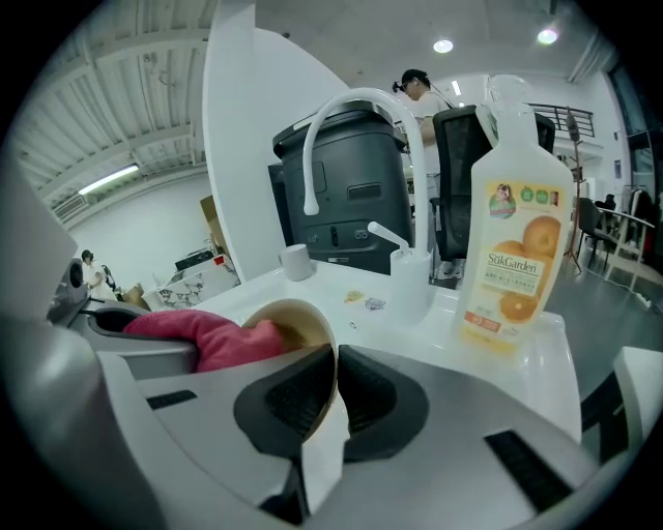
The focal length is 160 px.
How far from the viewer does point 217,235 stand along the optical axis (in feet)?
4.795

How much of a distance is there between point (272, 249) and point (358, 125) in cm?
64.5

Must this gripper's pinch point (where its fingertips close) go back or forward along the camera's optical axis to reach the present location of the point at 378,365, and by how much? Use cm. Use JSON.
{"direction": "back", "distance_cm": 3.2}

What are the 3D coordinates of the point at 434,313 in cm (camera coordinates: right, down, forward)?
(16.7, 7.5, 23.7)

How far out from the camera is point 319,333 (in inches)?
5.10

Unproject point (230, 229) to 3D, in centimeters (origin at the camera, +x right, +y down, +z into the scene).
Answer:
(-44.3, -16.8, 57.8)

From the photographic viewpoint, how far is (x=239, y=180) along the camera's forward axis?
55.8 centimetres

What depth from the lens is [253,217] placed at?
635 mm

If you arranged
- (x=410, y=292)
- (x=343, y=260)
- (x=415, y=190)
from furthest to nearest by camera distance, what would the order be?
(x=343, y=260) → (x=410, y=292) → (x=415, y=190)

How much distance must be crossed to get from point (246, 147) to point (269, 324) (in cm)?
78.3

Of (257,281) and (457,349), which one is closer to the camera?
(457,349)

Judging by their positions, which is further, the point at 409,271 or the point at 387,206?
the point at 387,206

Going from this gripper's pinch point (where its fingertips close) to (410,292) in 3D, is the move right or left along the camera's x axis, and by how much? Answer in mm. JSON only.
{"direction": "right", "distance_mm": 116}

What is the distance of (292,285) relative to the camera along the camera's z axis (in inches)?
18.47

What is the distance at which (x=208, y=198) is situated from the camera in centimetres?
124.2

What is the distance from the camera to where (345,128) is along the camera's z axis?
47.3cm

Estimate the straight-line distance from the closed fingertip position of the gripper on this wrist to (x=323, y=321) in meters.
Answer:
0.017

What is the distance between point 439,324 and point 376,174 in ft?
1.725

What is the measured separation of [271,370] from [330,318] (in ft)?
0.961

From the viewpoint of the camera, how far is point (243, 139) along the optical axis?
515 millimetres

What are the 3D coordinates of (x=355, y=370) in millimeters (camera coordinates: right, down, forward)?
(12, 61, 85)

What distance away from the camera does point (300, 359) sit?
0.274 ft

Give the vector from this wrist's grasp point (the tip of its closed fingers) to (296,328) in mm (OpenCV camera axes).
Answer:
(-30, 3, 35)

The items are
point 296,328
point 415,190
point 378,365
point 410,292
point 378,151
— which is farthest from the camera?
point 378,151

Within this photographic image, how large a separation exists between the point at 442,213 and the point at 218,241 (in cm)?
199.2

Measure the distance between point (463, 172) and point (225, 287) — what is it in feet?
4.482
